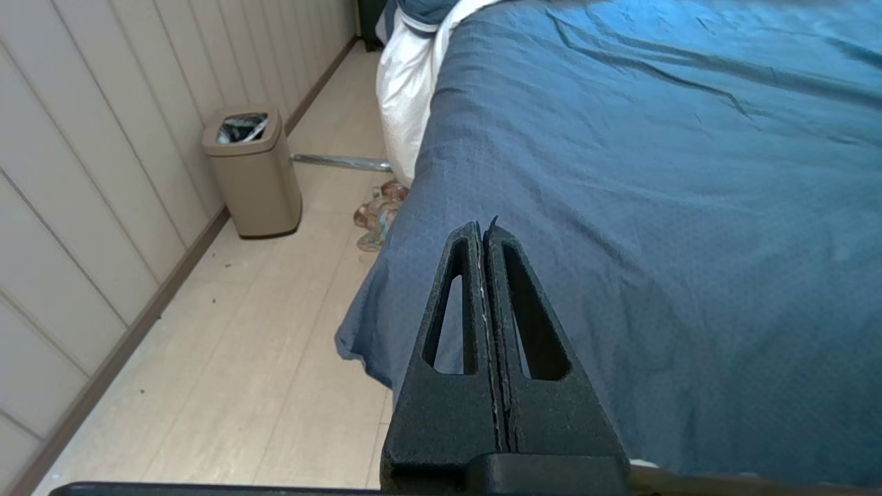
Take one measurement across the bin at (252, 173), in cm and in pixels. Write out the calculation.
Actual span ≈ 37.5 cm
Endpoints: (235, 107), (269, 237)
Apparent span = √((269 - 235)² + (237 - 107)²) = 134 px
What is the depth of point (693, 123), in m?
0.545
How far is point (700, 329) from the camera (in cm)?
39.9
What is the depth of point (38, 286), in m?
0.875
